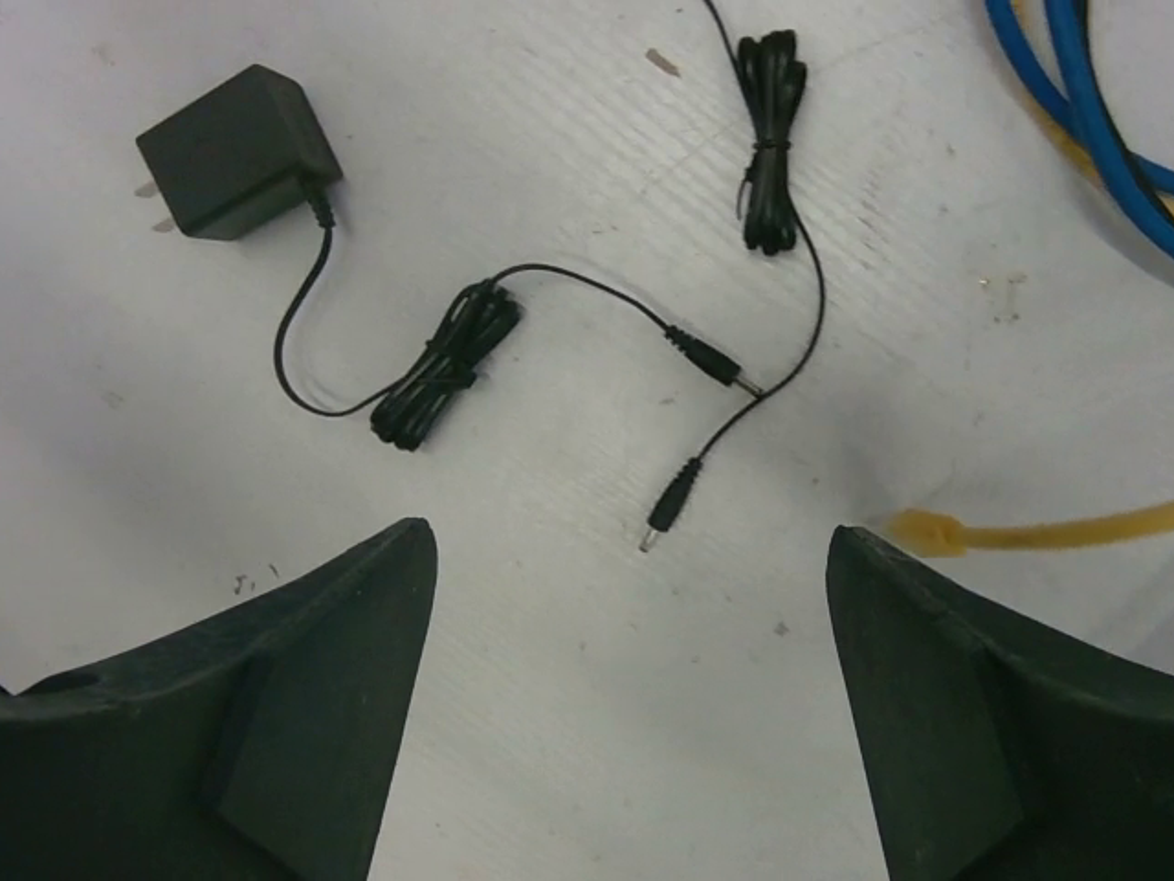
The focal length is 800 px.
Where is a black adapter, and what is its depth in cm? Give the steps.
Position in the image: (237, 155)
Edges: (164, 196), (314, 114)
Span in pixels = √((314 − 164)² + (196 − 114)²) = 171 px
Actual span ≈ 5.3 cm
Distance = focal length × actual span ÷ span in pixels = 800 × 5.3 ÷ 171 = 24.8 cm
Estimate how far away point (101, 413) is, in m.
0.296
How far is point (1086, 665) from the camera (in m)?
0.080
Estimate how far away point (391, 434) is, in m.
0.265
